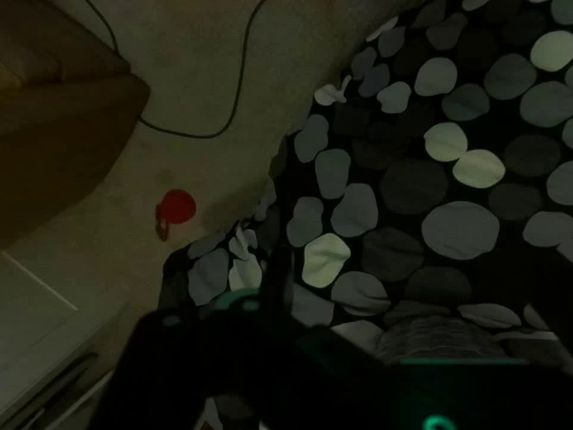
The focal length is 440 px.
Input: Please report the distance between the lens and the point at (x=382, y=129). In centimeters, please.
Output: 56.9 centimeters
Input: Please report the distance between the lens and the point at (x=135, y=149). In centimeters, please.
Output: 152.3 centimeters
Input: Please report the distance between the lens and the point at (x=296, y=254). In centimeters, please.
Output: 65.7 centimeters
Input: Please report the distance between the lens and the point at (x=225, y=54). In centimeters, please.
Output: 128.0 centimeters
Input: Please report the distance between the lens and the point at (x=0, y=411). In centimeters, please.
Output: 145.0 centimeters
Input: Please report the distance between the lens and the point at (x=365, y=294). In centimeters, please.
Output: 58.0 centimeters
